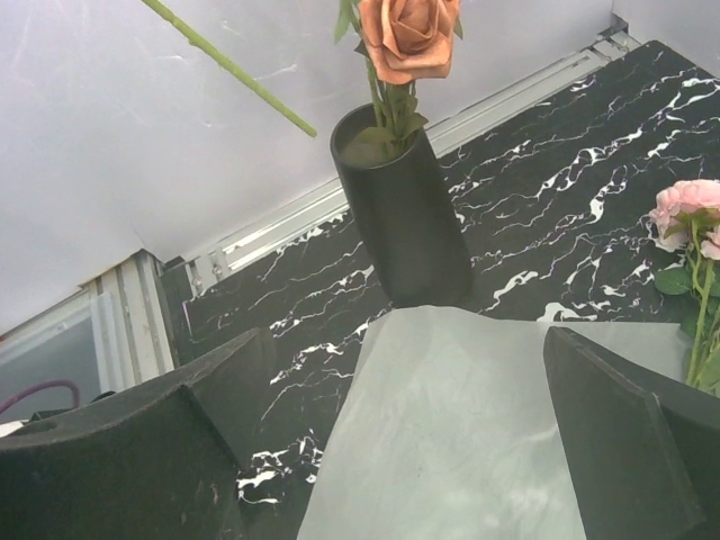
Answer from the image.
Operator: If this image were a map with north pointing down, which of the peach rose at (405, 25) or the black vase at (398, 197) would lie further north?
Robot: the black vase
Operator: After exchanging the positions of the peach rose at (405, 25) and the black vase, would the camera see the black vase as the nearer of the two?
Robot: yes
